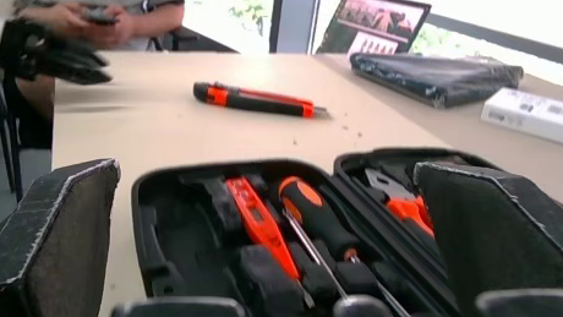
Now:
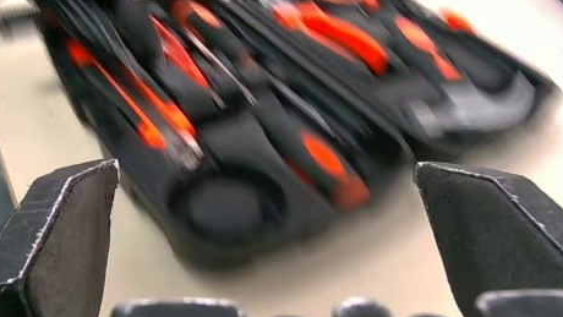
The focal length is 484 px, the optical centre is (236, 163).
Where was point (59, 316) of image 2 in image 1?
on the gripper
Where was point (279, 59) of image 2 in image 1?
[389, 256]
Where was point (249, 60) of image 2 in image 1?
[350, 251]
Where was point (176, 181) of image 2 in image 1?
out of view
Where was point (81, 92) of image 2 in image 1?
[156, 269]
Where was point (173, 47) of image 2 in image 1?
[264, 221]
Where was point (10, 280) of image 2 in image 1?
on the gripper
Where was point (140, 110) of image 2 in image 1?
hidden
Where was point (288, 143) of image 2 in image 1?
out of view
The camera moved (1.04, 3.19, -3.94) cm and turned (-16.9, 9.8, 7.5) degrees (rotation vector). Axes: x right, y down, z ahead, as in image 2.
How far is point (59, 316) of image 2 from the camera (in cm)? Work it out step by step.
Same point in image 1: it moves with the camera, so can't triangulate
Depth ≈ 6.7 cm
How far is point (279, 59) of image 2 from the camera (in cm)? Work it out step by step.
Same point in image 1: (389, 256)
Lens distortion: small
Corrected for the turn = (389, 256) rotated by (16.9, -9.8, -7.5) degrees = (302, 97)
Parallax in y = 97 - 59 = 38 px
Pixels from centre = 97 - 163 = -66 px
Depth = (focal length · move down - pixels from centre · move ahead) / parallax = (484 · 3.19 - (-66) · (-3.94)) / 38 = (1543.96 - 260.04) / 38 = 1283.92 / 38 = 33.8 cm
